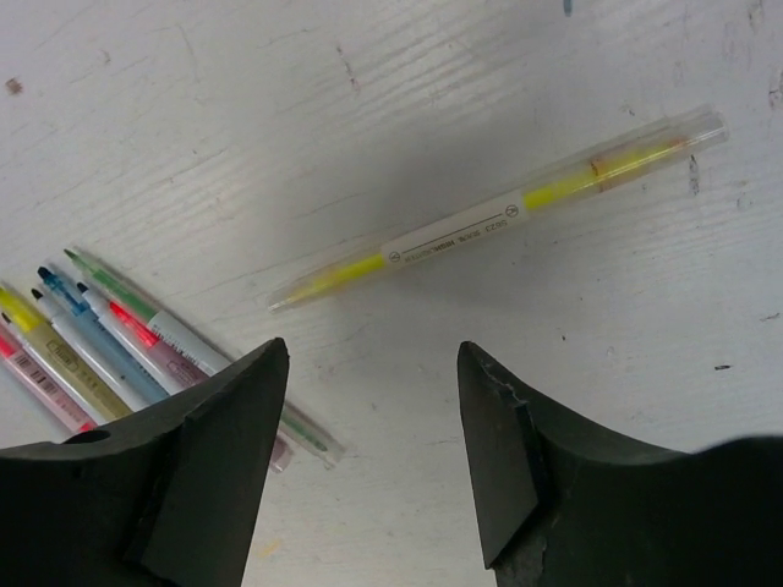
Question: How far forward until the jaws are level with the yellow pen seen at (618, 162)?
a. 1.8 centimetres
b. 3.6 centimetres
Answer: b. 3.6 centimetres

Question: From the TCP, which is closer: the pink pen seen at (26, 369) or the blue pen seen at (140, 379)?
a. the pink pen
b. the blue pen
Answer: b. the blue pen

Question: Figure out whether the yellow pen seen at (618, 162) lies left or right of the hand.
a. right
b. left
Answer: a. right

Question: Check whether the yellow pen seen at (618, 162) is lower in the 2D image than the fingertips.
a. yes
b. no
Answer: b. no

